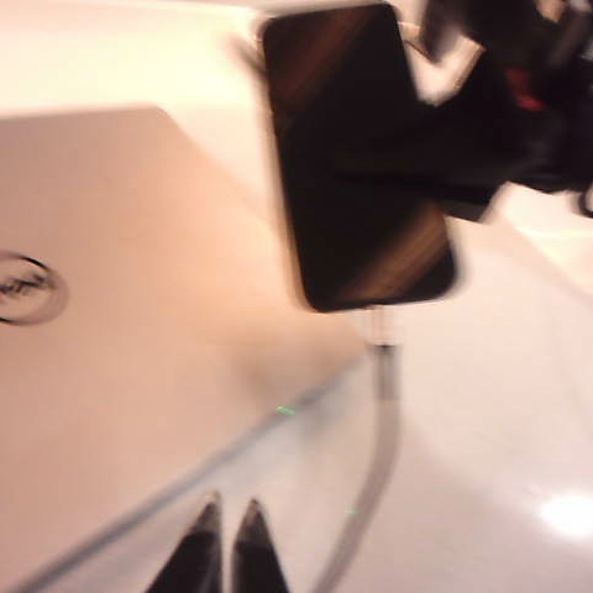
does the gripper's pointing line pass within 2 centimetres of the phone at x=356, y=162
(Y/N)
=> N
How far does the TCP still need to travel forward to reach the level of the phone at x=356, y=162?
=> About 192 millimetres along the axis.
